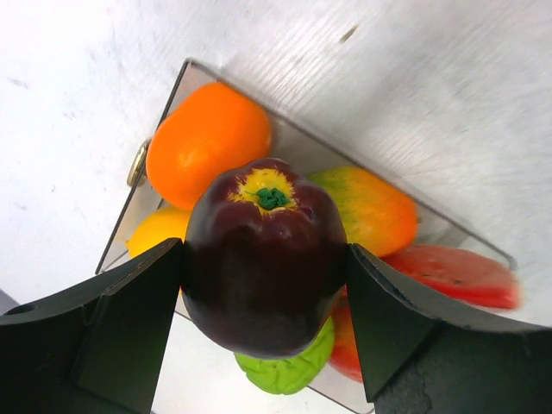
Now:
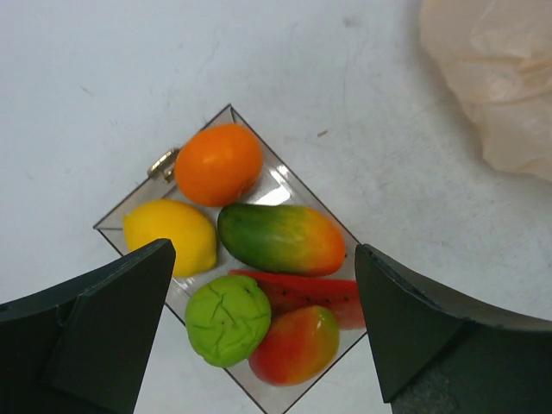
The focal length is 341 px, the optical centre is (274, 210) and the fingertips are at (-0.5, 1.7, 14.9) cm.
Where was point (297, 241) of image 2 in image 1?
[349, 233]
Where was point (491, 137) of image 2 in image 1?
out of view
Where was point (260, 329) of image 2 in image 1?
[323, 355]
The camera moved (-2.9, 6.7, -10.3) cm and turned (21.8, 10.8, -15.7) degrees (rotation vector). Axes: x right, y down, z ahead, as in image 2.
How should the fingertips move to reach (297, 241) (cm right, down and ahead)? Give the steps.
Match in image 1: (349, 233)
Lens distortion: small
With the camera's turn undone = (349, 233) rotated by (-21.8, -10.8, 15.7) degrees = (259, 383)
Disparity in y = 383 - 241 = 142 px
Pixels from centre = 383 - 210 = 173 px
Depth = (focal length * move down - pixels from centre * move ahead) / disparity = (341 * 6.7 - 173 * (-10.3)) / 142 = (2284.7 - (-1781.9)) / 142 = 4066.6 / 142 = 28.6 cm
Right of the camera = (x - centre x) * depth / focal length = (297 - 274) * 28.6 / 341 = 1.9 cm
Down from the camera = (y - centre y) * depth / focal length = (241 - 210) * 28.6 / 341 = 2.6 cm
From the fingertips = (right, down, depth) - fingertips = (1.9, 2.6, 28.6) - (-0.5, 1.7, 14.9) = (2.4, 0.9, 13.7) cm
Is that point where the fingertips would close? no
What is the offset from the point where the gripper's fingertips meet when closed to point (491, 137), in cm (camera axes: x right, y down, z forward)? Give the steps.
Match in image 1: out of view, so can't triangulate
Estimated depth ≈ 29.4 cm
Right of the camera ≈ 19.0 cm
Down from the camera ≈ -6.4 cm
From the fingertips = (right, down, depth) - fingertips = (19.0, -6.4, 29.4) - (-0.5, 1.7, 14.9) = (19.5, -8.1, 14.5) cm
Is that point where the fingertips would close? no
